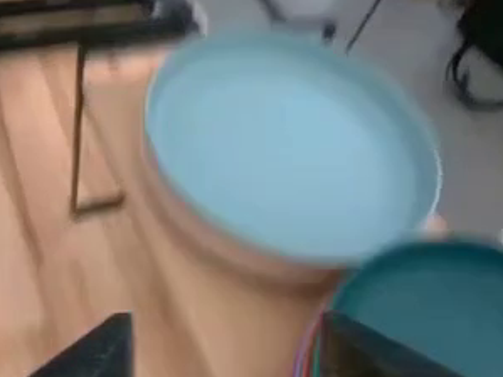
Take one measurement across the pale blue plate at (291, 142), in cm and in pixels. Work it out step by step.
Actual size ≈ 18.7 cm
Opposite edges: (155, 79), (425, 214)
Size in the image = √((425 - 155)² + (214 - 79)²) = 302 px
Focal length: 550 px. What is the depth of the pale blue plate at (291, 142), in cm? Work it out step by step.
Depth = focal length × actual size / size in the image = 550 × 18.7 / 302 = 34.1 cm
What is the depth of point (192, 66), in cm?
37.2
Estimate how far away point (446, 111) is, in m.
2.130
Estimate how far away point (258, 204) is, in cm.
32.9
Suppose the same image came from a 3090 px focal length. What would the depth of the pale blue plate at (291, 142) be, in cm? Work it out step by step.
Depth = focal length × actual size / size in the image = 3090 × 18.7 / 302 = 191.3 cm
